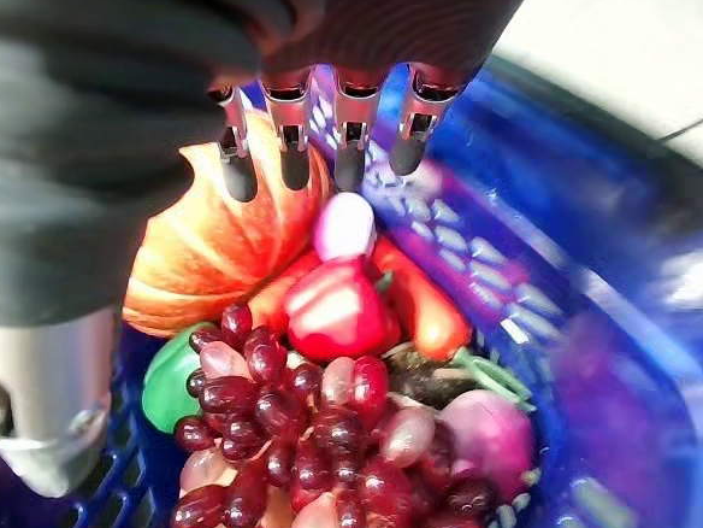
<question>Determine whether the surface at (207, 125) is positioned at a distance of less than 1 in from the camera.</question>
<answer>no</answer>
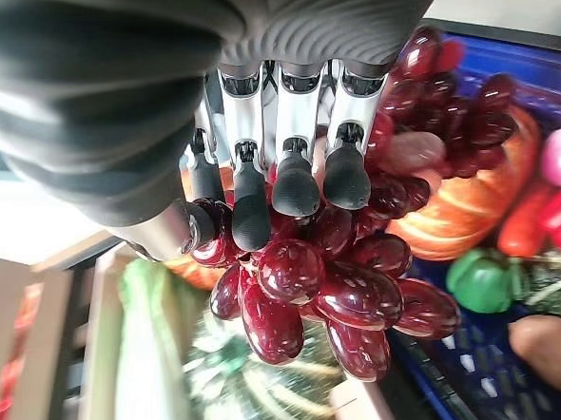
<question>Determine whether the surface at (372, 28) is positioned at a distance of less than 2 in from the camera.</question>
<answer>no</answer>
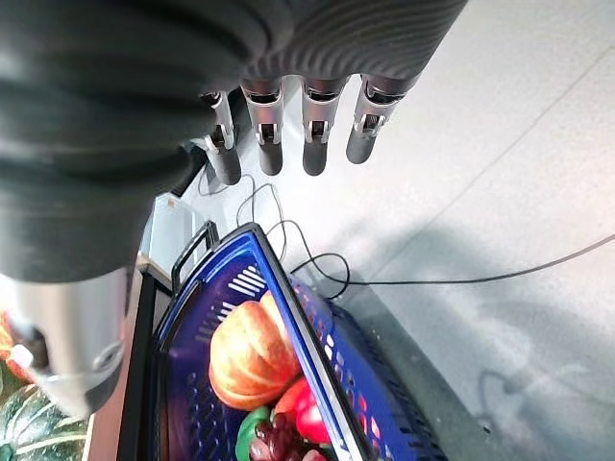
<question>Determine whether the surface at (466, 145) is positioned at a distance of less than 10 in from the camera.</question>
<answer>no</answer>
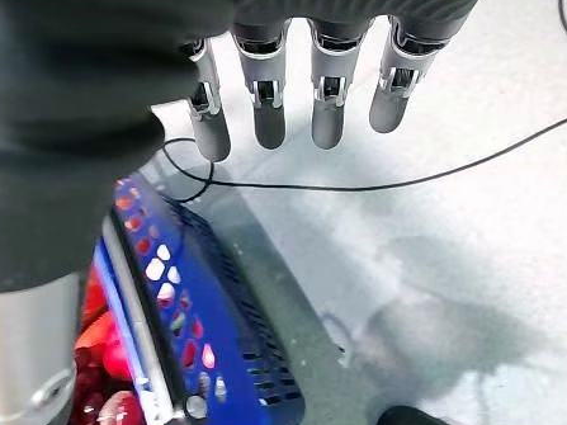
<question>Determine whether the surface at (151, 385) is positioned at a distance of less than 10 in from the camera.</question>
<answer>yes</answer>
